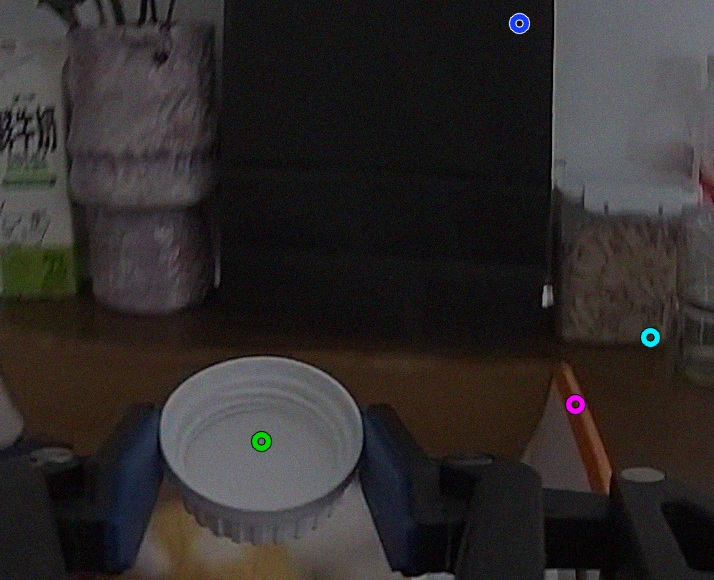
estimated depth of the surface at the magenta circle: 350 mm
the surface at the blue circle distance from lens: 526 mm
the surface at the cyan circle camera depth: 596 mm
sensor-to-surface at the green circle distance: 144 mm
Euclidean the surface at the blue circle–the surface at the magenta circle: 295 mm
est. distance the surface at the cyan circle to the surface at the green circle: 517 mm
